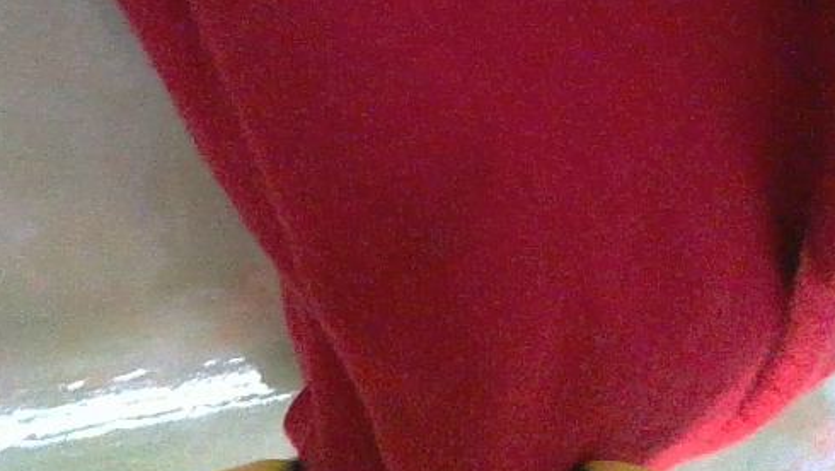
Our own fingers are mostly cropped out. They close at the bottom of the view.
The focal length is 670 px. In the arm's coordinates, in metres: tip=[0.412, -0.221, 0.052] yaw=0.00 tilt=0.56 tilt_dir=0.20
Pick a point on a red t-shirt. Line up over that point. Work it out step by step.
Red t-shirt: at (587, 127)
Spot straight below the gripper: (422, 434)
Offset right in the image ≈ 0.039 m
Offset up in the image ≈ 0.038 m
Image right, in the arm's axes = (cos(yaw), sin(yaw)) = (cos(0.00), sin(0.00)) = (1.000, 0.000)
Image up, in the arm's axes = (-sin(yaw), cos(yaw)) = (0.000, 1.000)
Move = offset right * image right + offset up * image up = 0.039 * (1.000, 0.000) + 0.038 * (0.000, 1.000) = (0.039, 0.038) m
Target = tip + move = (0.412, -0.221) + (0.039, 0.038) = (0.451, -0.183) m
Length of the move = sqrt(0.039^2 + 0.038^2) = 0.054 m
Lined up before moving (within 0.02 m)? 0.054 >= 0.02, so no
